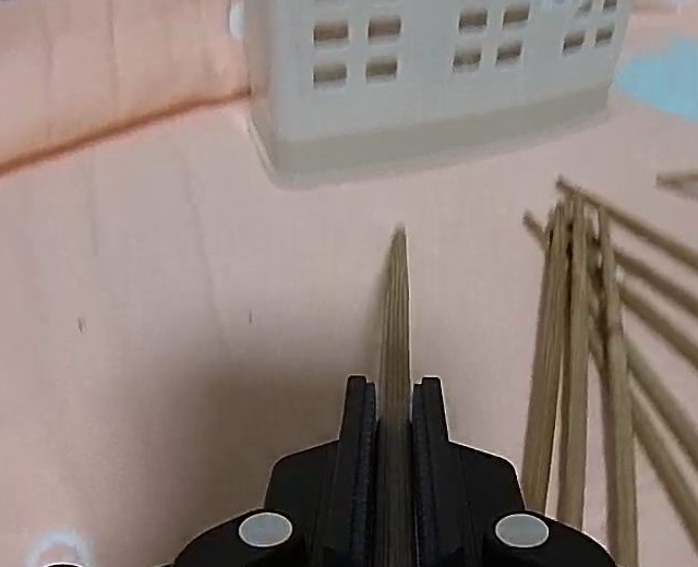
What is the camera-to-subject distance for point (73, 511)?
7.55 inches

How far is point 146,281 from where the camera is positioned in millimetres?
258

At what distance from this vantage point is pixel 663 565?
0.179 m

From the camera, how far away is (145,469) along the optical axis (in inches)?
8.02

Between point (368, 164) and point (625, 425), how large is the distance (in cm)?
16.3

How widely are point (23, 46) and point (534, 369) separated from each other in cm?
26.6

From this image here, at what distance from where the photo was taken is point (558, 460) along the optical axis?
0.684 ft

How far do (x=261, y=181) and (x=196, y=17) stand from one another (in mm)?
91

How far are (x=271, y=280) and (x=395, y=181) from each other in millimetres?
80

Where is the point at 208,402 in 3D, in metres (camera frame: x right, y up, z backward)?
(-0.047, -0.040, -0.221)

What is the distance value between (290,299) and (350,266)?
2.9 centimetres

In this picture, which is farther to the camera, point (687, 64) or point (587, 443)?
point (687, 64)

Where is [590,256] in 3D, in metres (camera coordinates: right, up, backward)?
(0.101, 0.010, -0.269)

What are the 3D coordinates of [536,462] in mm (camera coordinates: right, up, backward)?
(59, -58, -204)

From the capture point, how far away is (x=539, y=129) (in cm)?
32.6

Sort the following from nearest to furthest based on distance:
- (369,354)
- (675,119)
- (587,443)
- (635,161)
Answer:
(587,443), (369,354), (635,161), (675,119)

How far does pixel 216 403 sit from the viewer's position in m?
0.221

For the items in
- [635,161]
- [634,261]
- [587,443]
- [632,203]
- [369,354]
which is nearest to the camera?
[587,443]

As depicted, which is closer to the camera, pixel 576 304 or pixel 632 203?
pixel 576 304

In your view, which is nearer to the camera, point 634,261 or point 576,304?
point 576,304

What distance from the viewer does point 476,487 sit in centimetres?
8.9

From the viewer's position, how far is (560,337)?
23.8 centimetres

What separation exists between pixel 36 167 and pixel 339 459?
10.61 inches
